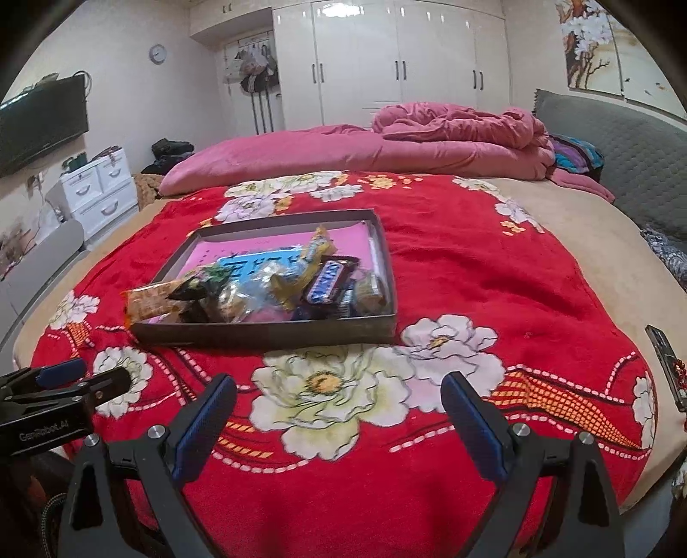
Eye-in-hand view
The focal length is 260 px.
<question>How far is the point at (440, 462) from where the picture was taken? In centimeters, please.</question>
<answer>13.9 cm</answer>
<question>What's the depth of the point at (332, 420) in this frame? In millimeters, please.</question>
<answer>176 mm</answer>
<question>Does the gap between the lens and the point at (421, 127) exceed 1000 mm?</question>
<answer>no</answer>
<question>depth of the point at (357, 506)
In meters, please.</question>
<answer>0.126 m</answer>
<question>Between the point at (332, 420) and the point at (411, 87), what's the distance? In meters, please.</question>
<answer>2.831 m</answer>
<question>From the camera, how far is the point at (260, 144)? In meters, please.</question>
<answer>0.713 m</answer>
